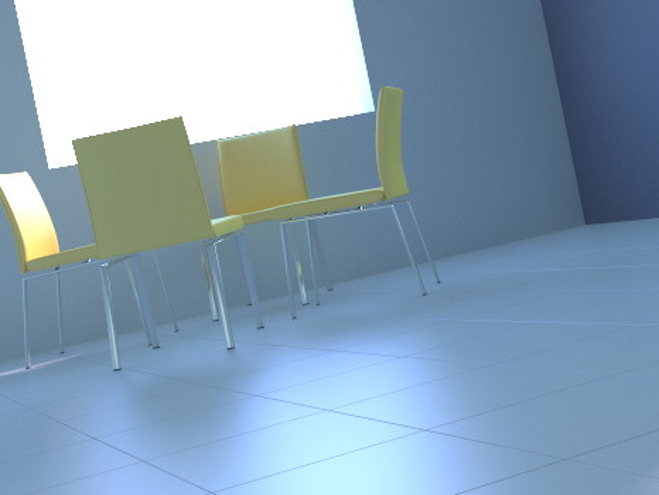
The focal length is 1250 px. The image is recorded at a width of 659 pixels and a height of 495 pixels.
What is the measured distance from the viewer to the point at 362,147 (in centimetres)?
556

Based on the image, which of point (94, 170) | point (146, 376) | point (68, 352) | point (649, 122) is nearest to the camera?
point (146, 376)

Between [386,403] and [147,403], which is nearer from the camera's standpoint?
[386,403]

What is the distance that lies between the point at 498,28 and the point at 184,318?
2026 millimetres

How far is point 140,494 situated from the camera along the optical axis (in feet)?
6.24

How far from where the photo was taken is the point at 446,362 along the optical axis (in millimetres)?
2589

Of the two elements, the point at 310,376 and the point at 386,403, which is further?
the point at 310,376

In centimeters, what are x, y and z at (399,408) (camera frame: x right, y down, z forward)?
(12, 28, 218)

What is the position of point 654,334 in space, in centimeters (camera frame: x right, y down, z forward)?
(62, 17, 242)

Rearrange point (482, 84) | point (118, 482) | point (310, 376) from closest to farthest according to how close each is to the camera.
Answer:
1. point (118, 482)
2. point (310, 376)
3. point (482, 84)

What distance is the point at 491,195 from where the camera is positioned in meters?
5.81

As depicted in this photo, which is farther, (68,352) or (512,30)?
(512,30)

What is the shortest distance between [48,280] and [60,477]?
9.54 feet

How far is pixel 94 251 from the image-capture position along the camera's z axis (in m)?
4.31

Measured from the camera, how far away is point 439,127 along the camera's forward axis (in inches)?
225

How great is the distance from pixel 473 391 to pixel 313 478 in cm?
52

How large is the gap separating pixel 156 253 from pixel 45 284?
1.96 feet

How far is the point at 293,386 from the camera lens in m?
2.69

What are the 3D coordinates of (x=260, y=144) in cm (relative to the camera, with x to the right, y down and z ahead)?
(-28, -42, 513)

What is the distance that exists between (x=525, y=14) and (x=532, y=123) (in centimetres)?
52

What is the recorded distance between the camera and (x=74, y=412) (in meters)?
2.99

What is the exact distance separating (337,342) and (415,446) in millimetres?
1464

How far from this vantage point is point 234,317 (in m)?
4.79
